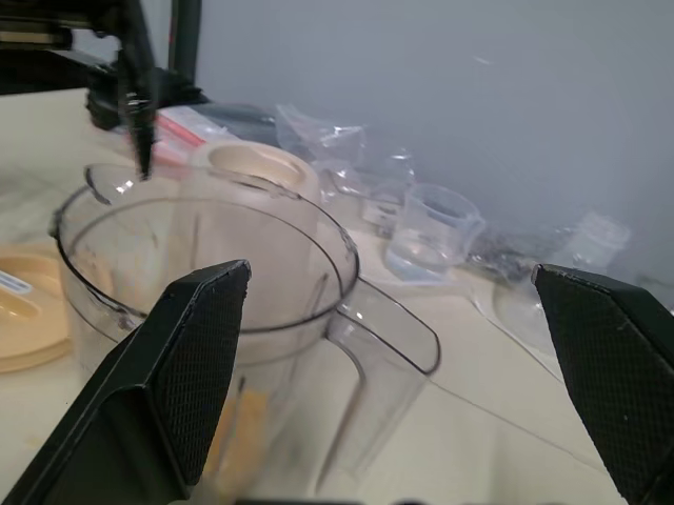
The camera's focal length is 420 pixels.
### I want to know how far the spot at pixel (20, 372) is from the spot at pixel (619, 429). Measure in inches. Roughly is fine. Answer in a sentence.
The Euclidean distance from the spot at pixel (20, 372) to the spot at pixel (619, 429) measures 14 in.

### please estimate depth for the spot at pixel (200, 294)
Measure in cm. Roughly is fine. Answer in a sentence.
From the lens, the spot at pixel (200, 294) is about 8 cm away.

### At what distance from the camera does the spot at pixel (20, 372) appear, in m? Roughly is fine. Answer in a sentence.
The spot at pixel (20, 372) sits 0.30 m from the camera.

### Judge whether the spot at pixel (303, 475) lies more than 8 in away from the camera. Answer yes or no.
yes

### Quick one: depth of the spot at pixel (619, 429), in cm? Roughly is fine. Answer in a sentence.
The distance between the lens and the spot at pixel (619, 429) is 7 cm.

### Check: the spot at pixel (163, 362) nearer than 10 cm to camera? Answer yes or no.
yes

